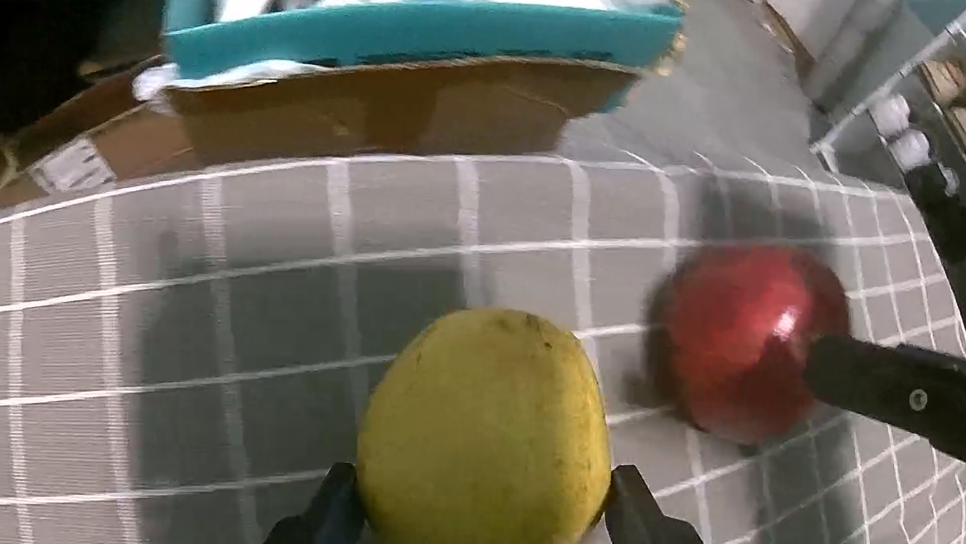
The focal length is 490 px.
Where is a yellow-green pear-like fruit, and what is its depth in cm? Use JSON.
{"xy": [481, 453], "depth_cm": 9.0}
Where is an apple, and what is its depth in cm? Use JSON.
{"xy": [746, 342], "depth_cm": 13.4}
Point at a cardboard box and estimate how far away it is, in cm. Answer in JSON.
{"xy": [390, 105], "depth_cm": 29.4}
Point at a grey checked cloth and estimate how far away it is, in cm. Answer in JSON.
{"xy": [89, 366], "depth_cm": 11.8}
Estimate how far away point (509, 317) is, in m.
0.10
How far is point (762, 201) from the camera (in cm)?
20.0
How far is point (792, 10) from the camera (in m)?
1.01
